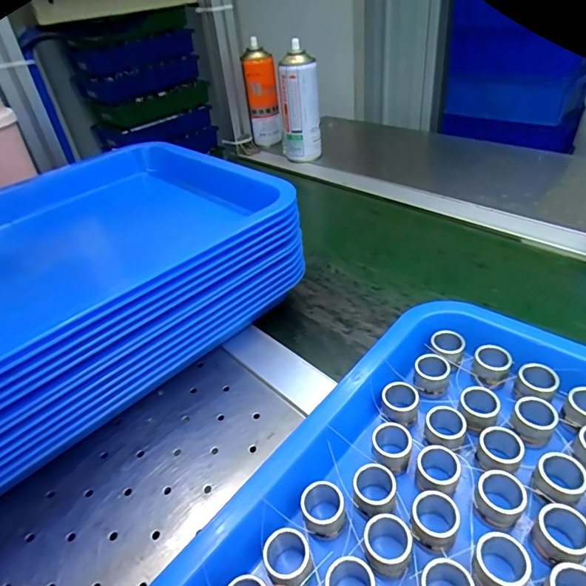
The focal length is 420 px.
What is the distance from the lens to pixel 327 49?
1.645 metres

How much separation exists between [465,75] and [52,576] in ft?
6.292

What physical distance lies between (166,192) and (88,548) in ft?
1.355

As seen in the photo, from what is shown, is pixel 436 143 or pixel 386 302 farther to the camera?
pixel 436 143

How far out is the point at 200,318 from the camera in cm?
33.2

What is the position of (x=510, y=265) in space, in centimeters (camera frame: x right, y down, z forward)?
(23.3, -2.9, 45.2)

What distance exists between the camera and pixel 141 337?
30.0cm

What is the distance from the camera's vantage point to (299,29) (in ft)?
5.138

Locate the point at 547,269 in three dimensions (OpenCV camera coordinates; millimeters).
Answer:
(267, -24, 441)

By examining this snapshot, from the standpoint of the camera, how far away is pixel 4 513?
0.940 ft

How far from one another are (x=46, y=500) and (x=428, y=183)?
79.67 inches

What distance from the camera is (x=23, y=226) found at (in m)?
0.480

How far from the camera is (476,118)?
1.721 meters

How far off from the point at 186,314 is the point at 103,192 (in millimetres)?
278

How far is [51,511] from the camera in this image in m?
0.284

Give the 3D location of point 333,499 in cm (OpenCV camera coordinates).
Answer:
(2.4, 12.4, 25.2)

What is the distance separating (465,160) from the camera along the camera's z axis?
1863 mm

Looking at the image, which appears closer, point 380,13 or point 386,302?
point 386,302

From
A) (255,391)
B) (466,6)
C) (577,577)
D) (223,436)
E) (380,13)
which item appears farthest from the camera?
(380,13)

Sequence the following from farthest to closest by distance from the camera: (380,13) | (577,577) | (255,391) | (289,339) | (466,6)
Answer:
(380,13) → (466,6) → (289,339) → (255,391) → (577,577)

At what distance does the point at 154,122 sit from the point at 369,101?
994 mm

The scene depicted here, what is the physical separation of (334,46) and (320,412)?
1724 mm
